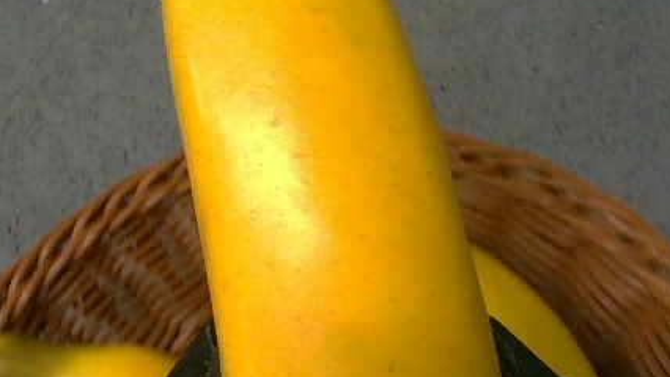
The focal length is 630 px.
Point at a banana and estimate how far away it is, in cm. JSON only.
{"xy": [324, 233], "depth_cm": 7.3}
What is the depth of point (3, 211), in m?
0.297
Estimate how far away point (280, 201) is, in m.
0.075
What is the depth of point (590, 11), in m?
0.328
